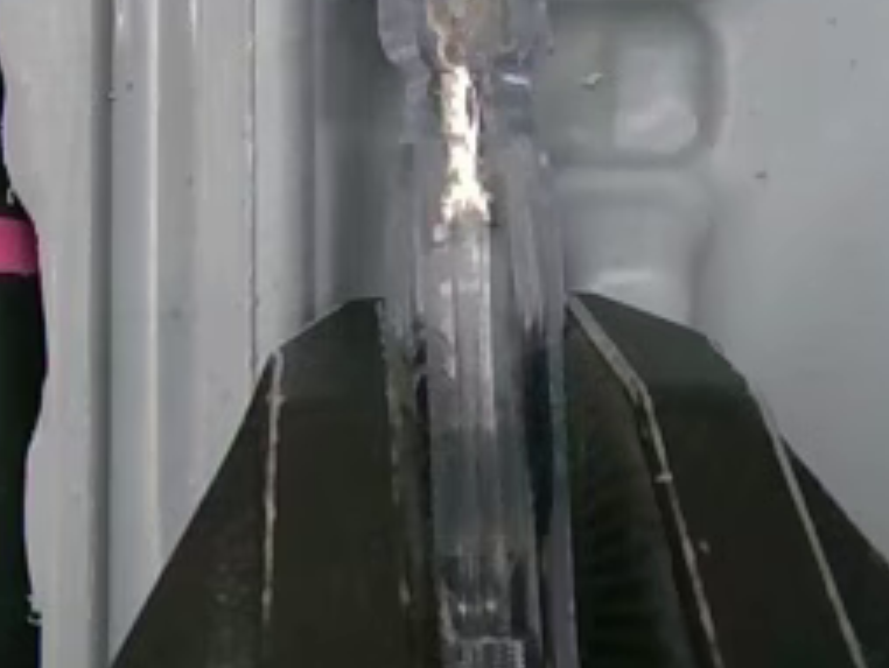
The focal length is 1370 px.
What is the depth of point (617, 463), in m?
0.081
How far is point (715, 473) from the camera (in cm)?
7.4
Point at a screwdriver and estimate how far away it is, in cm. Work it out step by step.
Location: (477, 292)
Endpoints: (396, 237), (553, 227)
Apparent span = √((553 - 396)² + (237 - 227)²) = 157 px
Physical span ≈ 1.2 cm
Distance = focal length · physical span / apparent span = 1370 · 1.2 / 157 = 10.5 cm
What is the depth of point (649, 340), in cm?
9.3
